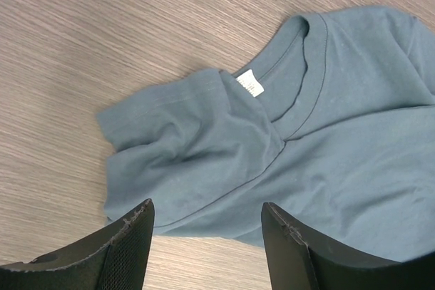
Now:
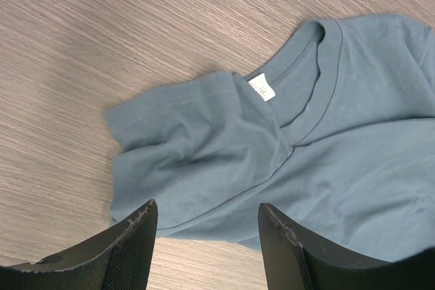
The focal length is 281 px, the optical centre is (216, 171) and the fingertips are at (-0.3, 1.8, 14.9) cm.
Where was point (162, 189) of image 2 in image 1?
[156, 187]
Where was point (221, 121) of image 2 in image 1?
[210, 118]
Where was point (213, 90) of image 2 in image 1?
[201, 87]
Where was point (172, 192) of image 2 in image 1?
[165, 190]
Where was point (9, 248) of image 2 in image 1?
[8, 252]
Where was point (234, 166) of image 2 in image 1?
[226, 162]
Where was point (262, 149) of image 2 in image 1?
[253, 145]
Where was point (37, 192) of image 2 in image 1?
[33, 195]
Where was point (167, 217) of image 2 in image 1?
[162, 215]
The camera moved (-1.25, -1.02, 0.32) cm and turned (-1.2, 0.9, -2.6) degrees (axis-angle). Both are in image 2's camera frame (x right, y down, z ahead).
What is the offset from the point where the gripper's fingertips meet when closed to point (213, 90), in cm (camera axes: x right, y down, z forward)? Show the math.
Match in image 1: (201, 87)
Lens distortion: small
Corrected for the turn = (201, 87) rotated by (1.2, -0.9, 2.6) degrees = (200, 80)
Parallax in x = 200 − 213 = -13 px
Pixels from centre = 200 − 216 = -16 px
Depth = (focal length × move right − pixels from centre × move ahead) / parallax = (281 × (-1.25) − (-16) × 0.32) / (-13) = (-351.25 − (-5.12)) / (-13) = -346.13 / (-13) = 26.6 cm
Right of the camera ≈ -0.2 cm
Down from the camera ≈ -7.8 cm
Offset = (right, down, depth) − fingertips = (-0.2, -7.8, 26.6) − (-0.3, 1.8, 14.9) = (0.1, -9.6, 11.7) cm
Is that point where the fingertips would close? no
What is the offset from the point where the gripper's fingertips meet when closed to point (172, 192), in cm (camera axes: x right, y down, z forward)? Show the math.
Match in image 1: (165, 190)
Lens distortion: small
Corrected for the turn = (165, 190) rotated by (1.2, -0.9, 2.6) degrees = (160, 182)
Parallax in x = 160 − 172 = -12 px
Pixels from centre = 160 − 216 = -56 px
Depth = (focal length × move right − pixels from centre × move ahead) / parallax = (281 × (-1.25) − (-56) × 0.32) / (-12) = (-351.25 − (-17.92)) / (-12) = -333.33 / (-12) = 27.8 cm
Right of the camera = (x − centre x) × depth / focal length = (172 − 216) × 27.8 / 281 = -4.4 cm
Down from the camera = (y − centre y) × depth / focal length = (192 − 171) × 27.8 / 281 = 2.1 cm
Offset = (right, down, depth) − fingertips = (-4.4, 2.1, 27.8) − (-0.3, 1.8, 14.9) = (-4.1, 0.3, 12.9) cm
Is that point where the fingertips would close? no
